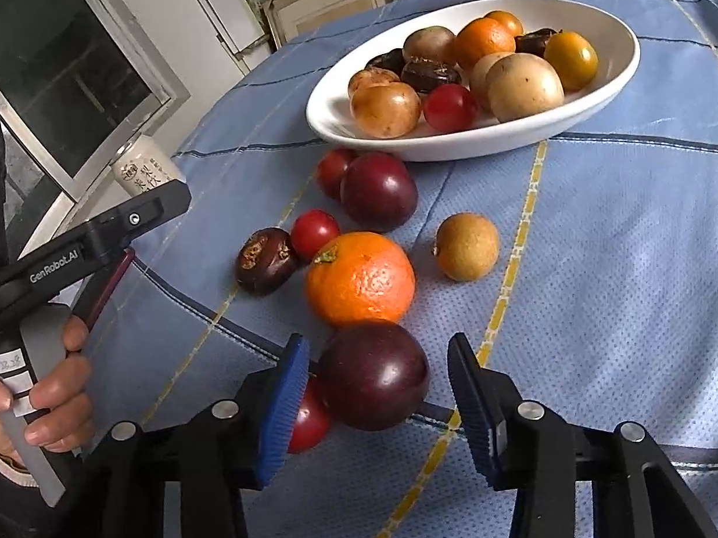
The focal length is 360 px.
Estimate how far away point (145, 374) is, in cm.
20.3
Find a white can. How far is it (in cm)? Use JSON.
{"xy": [143, 166], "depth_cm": 32.0}
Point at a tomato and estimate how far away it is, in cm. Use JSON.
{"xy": [450, 108], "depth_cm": 19.1}
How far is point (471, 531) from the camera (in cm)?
8.9
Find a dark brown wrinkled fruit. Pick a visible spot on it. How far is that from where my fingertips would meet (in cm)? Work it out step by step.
Where the fingertips would meet: at (383, 350), depth ~ 12.9 cm
Dark brown wrinkled fruit: at (266, 260), depth ~ 19.1 cm
Ahead = object depth - fingertip depth = 19.1 - 12.9 = 6.2 cm
Right of the fingertips ~ -6.4 cm
Down from the fingertips ~ -3.2 cm
Distance = sqrt(ahead**2 + right**2 + down**2) = sqrt(6.2**2 + (-6.4)**2 + (-3.2)**2) = 9.5 cm
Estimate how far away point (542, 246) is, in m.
0.148
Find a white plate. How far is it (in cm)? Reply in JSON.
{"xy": [614, 43], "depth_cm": 18.1}
